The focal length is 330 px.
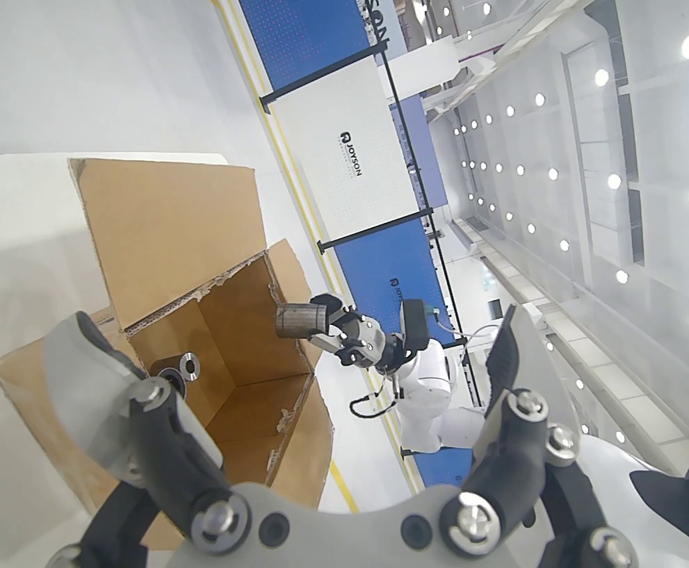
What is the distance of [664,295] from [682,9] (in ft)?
11.812

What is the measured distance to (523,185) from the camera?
23.064 ft

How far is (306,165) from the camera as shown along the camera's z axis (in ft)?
10.101

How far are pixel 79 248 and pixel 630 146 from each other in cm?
632.3

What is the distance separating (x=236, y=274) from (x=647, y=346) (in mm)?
6546

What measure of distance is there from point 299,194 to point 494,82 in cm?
615.6

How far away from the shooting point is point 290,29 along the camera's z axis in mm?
2767

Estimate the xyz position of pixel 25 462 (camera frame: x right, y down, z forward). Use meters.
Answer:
(-0.290, 0.162, 0.277)

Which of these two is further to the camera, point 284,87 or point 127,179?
point 284,87

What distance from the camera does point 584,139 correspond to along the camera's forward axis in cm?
520.9

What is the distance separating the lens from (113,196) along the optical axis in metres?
0.236

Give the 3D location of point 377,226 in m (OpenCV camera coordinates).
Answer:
(0.307, -0.537, 3.152)

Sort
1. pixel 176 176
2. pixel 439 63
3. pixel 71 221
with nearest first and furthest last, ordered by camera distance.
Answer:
1. pixel 176 176
2. pixel 71 221
3. pixel 439 63

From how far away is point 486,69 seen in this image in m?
5.826

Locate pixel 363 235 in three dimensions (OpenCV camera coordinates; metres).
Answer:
(0.186, -0.466, 3.208)

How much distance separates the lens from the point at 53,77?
1.120 meters

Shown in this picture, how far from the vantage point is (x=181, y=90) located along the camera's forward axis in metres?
1.891

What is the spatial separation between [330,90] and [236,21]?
0.996m

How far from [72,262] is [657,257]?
6360mm

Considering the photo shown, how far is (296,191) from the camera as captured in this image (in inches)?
125.10

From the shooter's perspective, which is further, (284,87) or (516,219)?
(516,219)

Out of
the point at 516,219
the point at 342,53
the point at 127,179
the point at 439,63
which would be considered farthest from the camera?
the point at 516,219
